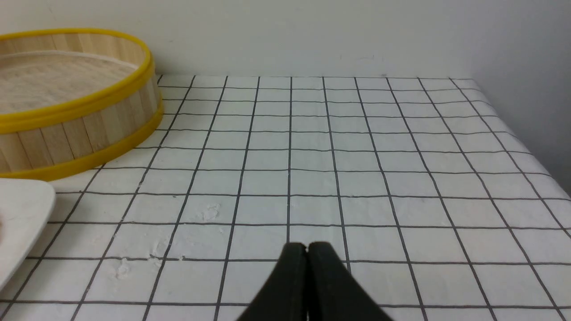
Input: From the spot at pixel (386, 228), how far is the spot at pixel (395, 68), in inches?
Output: 13
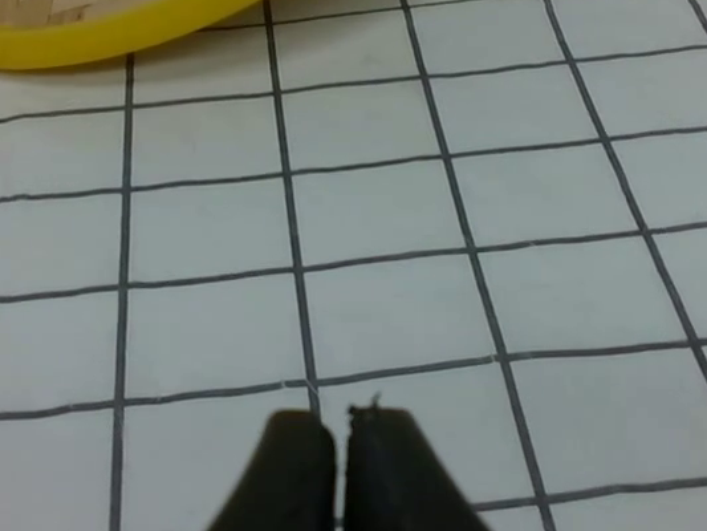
Input: From the spot at pixel (246, 349), how far is the spot at pixel (536, 158), in inches?
Output: 4
